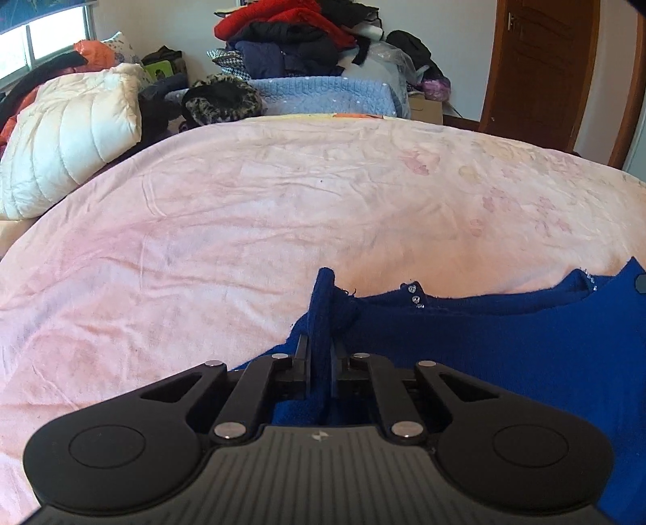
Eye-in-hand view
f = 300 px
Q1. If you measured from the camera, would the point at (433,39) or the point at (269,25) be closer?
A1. The point at (269,25) is closer.

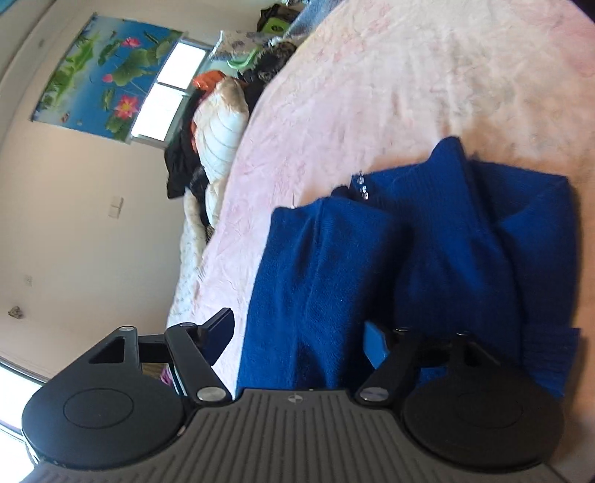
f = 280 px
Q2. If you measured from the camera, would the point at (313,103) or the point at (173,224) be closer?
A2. The point at (313,103) is closer.

